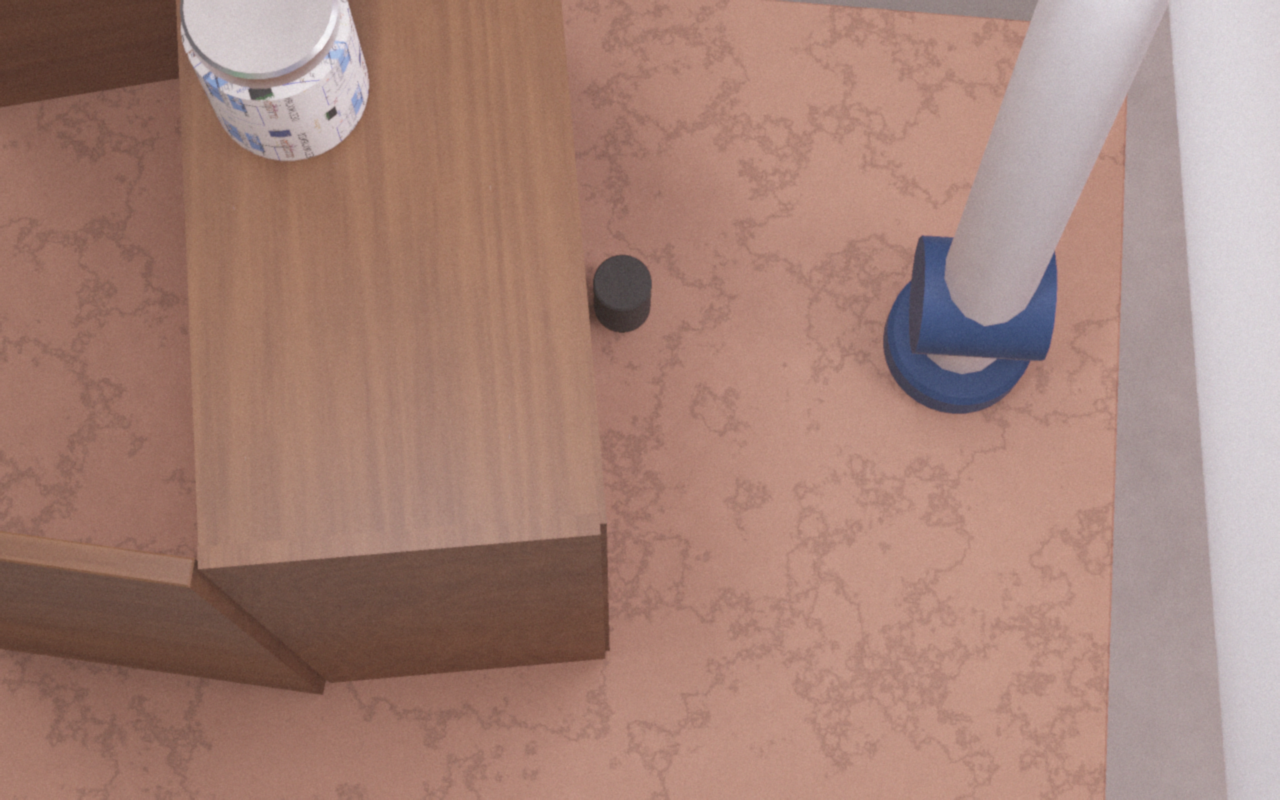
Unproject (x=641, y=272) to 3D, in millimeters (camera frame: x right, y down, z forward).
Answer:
(1, -88, 1491)

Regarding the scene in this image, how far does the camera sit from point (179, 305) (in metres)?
1.543

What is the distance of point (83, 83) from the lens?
5.117 ft

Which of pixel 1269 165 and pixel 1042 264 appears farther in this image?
pixel 1042 264

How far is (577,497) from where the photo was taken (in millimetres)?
1023

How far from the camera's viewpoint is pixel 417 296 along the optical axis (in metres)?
1.046

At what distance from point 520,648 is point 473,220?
418mm

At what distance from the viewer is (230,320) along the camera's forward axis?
1.042 m

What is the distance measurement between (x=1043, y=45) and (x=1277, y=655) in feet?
1.171

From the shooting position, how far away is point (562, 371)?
103.8 centimetres

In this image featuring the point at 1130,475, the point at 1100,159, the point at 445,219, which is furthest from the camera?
the point at 1130,475

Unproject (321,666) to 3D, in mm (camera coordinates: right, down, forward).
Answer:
(-206, 172, 1391)

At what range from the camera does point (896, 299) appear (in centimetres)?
151.6

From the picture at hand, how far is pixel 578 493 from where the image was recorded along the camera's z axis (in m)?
1.024

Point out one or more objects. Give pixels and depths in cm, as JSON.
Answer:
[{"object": "cylinder", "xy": [622, 293], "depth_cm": 148.7}]

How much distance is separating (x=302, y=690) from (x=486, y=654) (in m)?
0.144

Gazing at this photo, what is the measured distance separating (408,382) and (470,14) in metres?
0.192

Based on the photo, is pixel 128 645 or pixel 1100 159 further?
pixel 1100 159
